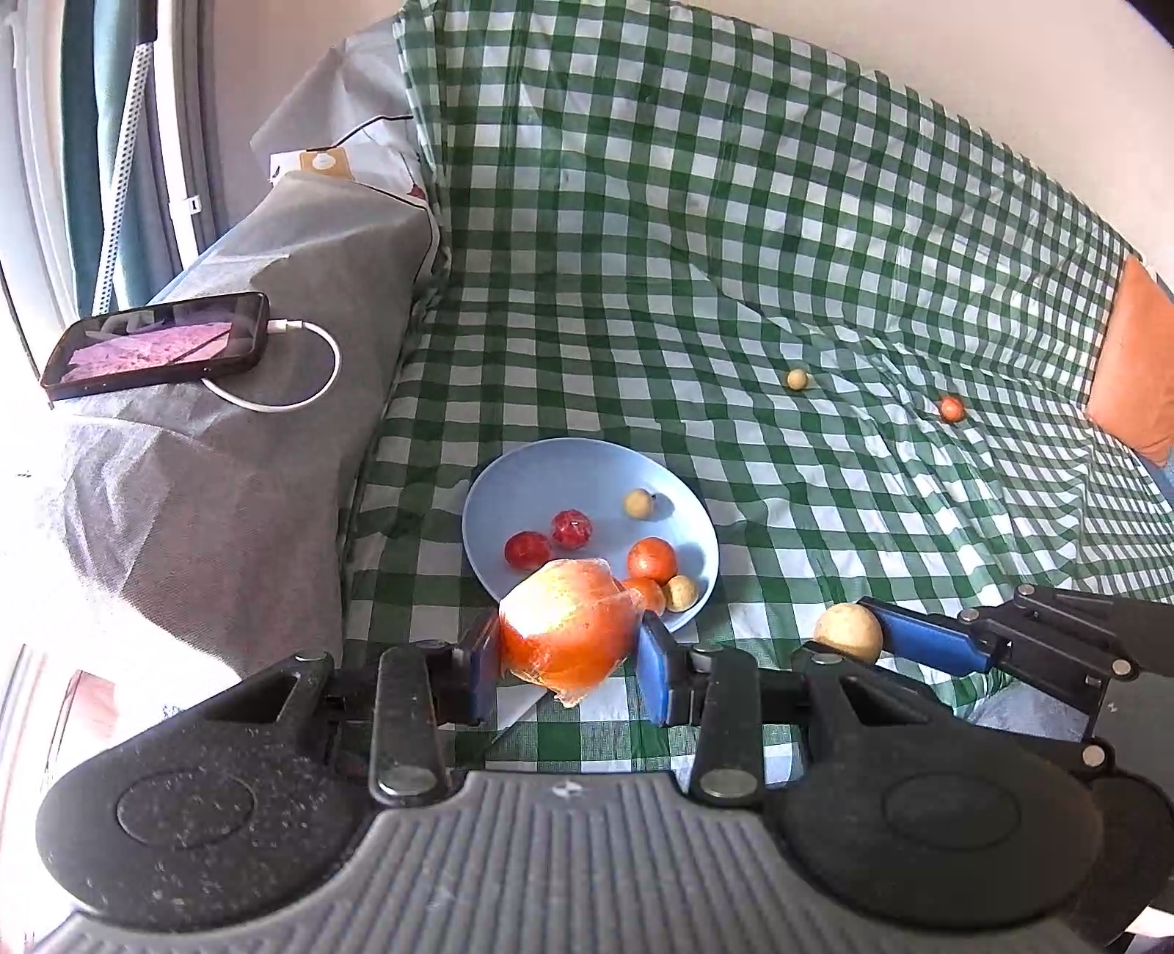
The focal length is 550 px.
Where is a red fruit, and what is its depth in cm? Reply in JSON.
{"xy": [527, 548], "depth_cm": 38.3}
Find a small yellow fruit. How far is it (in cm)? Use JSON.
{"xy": [682, 591], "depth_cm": 37.9}
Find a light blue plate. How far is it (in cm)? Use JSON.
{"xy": [544, 478], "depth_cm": 45.0}
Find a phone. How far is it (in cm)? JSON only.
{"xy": [169, 343], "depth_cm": 25.7}
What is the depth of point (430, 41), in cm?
49.9
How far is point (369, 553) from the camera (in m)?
0.38
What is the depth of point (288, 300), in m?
0.33
